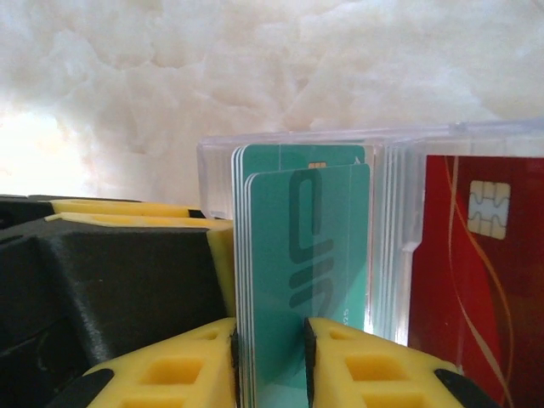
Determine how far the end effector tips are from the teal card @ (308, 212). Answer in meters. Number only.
0.035

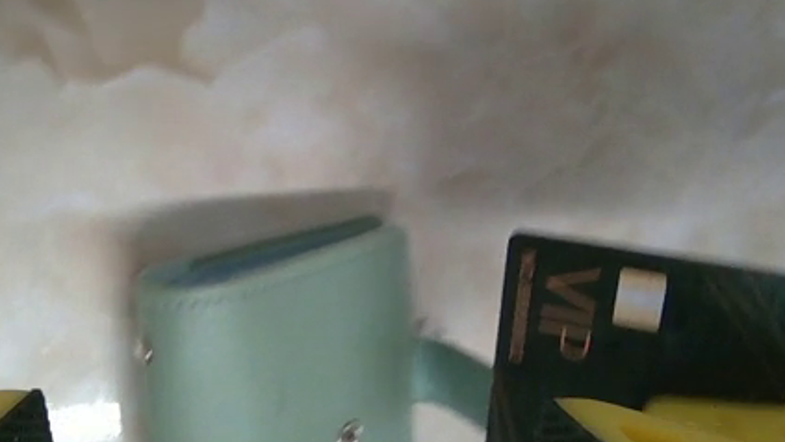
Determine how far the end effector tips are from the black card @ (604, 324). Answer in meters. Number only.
0.082

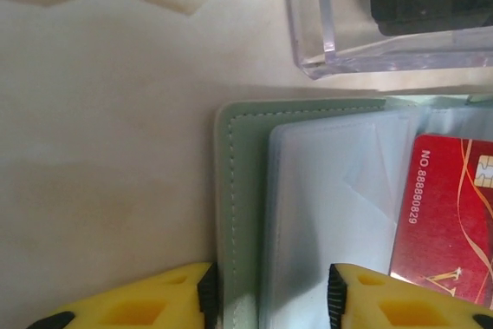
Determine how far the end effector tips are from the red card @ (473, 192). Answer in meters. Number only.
0.076

